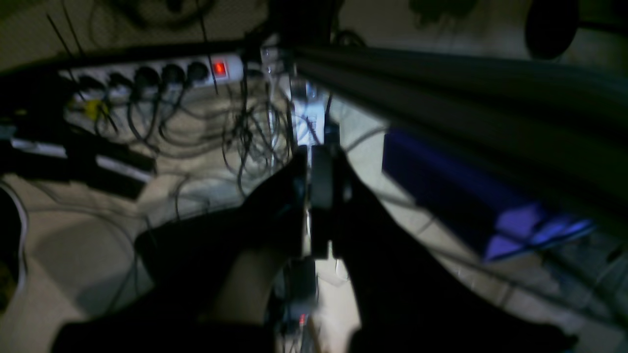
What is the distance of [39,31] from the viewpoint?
0.386 metres

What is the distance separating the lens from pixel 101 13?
400 millimetres

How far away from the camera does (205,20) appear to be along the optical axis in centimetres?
44.1

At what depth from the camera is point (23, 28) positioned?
378mm

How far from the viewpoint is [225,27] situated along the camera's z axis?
1.477ft

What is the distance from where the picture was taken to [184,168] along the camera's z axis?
54.5 centimetres

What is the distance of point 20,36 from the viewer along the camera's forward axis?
1.249ft

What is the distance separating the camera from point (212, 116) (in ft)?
1.672
